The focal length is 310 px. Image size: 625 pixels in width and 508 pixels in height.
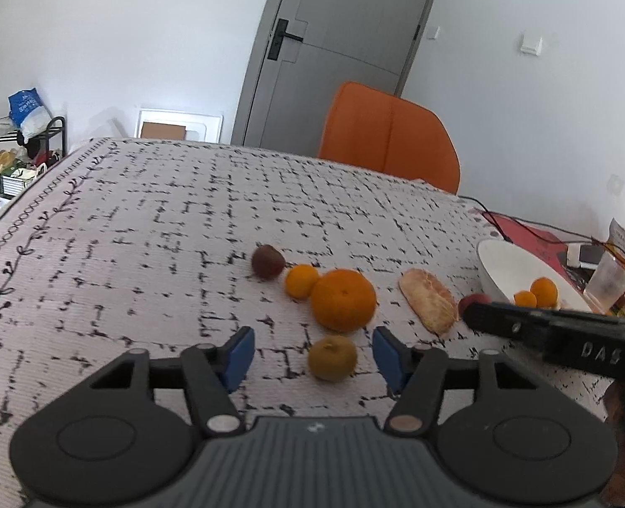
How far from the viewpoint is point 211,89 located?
4.563 ft

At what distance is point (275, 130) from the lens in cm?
158.7

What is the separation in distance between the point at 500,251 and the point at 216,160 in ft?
1.265

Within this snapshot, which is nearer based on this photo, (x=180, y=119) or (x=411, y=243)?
(x=411, y=243)

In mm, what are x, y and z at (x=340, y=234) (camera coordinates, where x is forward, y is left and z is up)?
(305, -27, 19)

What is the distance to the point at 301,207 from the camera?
0.329 meters

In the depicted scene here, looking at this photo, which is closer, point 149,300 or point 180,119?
point 149,300

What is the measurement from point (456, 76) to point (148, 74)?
152.4cm

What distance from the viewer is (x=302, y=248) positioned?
0.268m

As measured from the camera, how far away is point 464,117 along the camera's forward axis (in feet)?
3.815

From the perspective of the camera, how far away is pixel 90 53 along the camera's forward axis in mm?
1044

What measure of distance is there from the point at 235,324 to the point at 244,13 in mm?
1623

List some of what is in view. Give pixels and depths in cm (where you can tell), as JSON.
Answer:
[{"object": "plastic cup", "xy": [608, 279]}, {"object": "dark brown fruit", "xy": [267, 261], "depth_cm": 21.9}, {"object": "yellow-green fruit", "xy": [333, 358], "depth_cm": 16.1}, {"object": "orange chair", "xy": [389, 135], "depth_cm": 81.1}]

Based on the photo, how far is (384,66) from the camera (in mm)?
1500

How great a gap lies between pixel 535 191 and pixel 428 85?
34.54 inches

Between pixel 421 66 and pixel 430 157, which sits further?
pixel 421 66

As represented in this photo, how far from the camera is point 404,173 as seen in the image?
85.4cm

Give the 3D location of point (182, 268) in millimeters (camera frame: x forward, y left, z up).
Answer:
(206, 92, -10)
